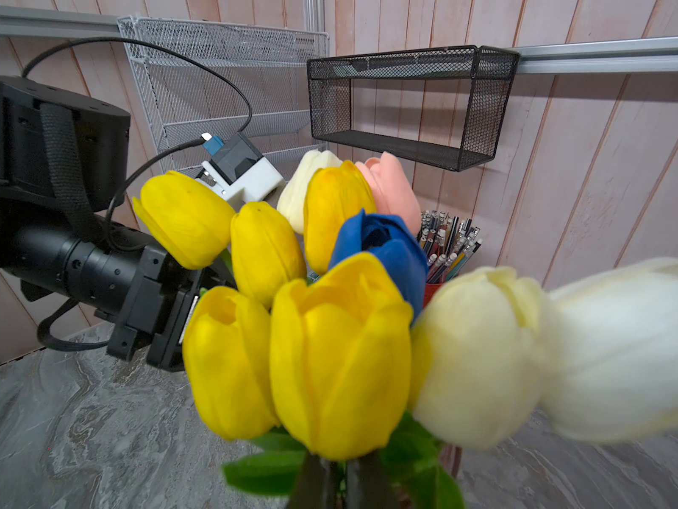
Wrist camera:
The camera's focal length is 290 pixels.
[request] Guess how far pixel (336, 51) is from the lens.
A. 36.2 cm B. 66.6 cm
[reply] B
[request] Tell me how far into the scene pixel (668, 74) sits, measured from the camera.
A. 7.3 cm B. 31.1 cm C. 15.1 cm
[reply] B
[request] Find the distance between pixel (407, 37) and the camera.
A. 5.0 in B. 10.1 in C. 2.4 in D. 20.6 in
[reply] D
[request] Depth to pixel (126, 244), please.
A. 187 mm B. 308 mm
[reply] A
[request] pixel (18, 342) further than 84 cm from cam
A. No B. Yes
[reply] A
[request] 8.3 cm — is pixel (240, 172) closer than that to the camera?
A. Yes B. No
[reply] B
